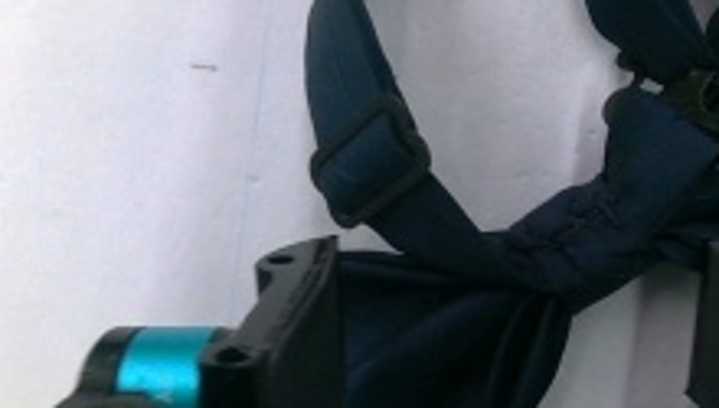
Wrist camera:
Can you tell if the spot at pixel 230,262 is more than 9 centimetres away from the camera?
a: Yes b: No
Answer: a
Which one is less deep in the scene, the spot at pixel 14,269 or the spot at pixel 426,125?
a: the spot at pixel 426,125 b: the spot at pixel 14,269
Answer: a
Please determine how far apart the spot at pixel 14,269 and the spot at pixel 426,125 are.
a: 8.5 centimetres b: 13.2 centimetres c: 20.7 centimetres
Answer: a
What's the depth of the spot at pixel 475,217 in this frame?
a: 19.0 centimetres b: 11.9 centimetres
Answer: b
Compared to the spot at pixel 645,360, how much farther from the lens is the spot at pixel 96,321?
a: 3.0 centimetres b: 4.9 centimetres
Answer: a
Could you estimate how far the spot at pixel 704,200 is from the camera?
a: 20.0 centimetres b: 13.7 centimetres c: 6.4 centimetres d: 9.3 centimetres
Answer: d
